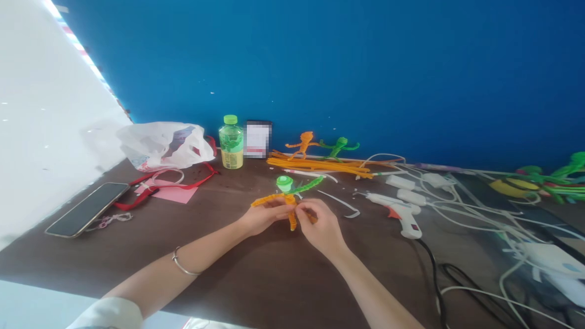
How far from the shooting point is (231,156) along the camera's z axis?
0.402 m

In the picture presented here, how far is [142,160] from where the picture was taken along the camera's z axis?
0.359m

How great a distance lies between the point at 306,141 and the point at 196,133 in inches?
12.15

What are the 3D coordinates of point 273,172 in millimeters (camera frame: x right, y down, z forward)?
(-60, 31, 489)

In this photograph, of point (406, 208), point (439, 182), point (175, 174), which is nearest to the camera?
point (175, 174)

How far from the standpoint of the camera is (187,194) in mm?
348

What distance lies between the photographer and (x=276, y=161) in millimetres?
506

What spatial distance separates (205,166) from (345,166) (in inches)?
17.37

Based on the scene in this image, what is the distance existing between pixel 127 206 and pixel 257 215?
309mm

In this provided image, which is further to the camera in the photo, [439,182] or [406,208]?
[439,182]

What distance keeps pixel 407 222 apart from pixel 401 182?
0.166m

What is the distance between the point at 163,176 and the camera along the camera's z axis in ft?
1.224

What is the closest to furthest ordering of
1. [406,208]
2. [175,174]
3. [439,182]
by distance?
1. [175,174]
2. [406,208]
3. [439,182]

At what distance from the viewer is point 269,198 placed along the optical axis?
32.0 centimetres

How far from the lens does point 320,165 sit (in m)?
0.546

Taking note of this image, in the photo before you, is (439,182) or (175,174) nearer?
(175,174)

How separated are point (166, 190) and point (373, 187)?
56.2cm

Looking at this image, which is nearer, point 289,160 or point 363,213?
point 363,213

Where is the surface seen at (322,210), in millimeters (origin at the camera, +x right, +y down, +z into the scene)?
(48, 106, 305)

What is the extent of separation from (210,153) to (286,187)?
0.639ft

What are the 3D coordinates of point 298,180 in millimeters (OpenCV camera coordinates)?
(14, 61, 483)

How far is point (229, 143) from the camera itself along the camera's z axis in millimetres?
357

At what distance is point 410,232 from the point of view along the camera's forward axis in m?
0.411
